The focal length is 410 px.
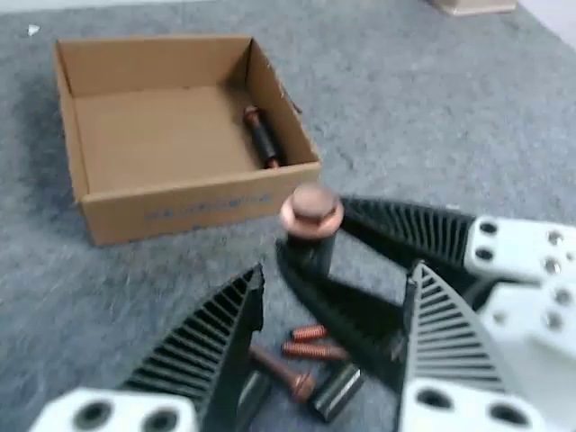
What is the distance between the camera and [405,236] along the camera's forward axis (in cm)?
14.6

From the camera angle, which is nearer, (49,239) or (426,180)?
(49,239)

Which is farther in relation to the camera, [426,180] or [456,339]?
[426,180]

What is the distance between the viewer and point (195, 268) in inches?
10.68

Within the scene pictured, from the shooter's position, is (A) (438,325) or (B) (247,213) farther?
(B) (247,213)

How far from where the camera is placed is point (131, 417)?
0.071 metres

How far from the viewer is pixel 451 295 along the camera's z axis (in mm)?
107

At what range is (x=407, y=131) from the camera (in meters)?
0.394

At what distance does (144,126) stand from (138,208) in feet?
0.368

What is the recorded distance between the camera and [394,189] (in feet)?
1.141

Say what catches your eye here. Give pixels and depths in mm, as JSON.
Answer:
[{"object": "black sleeve", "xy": [312, 255], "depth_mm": 141}, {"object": "spare sleeve", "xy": [335, 391], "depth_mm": 232}]

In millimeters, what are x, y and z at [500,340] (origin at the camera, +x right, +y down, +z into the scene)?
(56, 33, 106)

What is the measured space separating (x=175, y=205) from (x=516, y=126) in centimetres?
37.4

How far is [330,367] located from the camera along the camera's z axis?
0.254 metres

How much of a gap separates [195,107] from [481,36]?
16.00 inches

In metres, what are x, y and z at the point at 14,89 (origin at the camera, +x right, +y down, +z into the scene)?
(-0.220, -0.101, 0.327)

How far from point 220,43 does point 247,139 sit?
3.19 inches

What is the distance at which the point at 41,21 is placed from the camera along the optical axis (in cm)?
38.1
